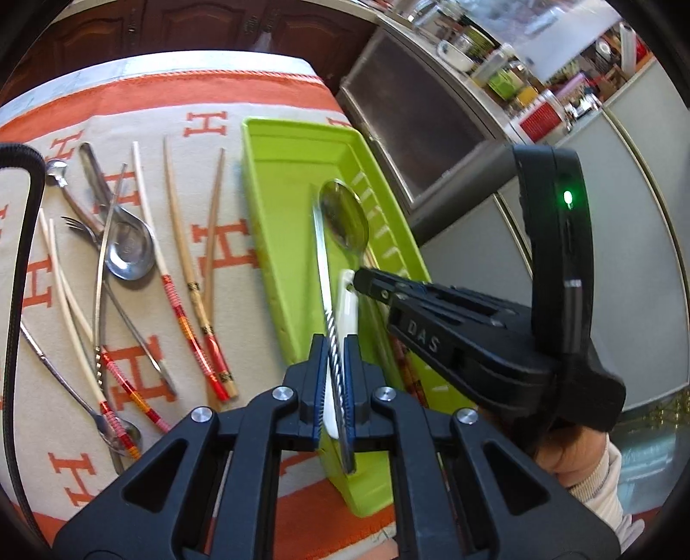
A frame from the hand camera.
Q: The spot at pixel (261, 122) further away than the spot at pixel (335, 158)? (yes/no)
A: No
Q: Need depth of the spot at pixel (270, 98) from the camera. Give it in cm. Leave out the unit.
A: 26.3
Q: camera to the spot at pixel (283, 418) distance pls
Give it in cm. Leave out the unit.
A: 7.1
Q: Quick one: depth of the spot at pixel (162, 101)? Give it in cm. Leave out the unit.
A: 19.5
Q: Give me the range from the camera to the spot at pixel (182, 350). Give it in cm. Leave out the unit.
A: 13.6
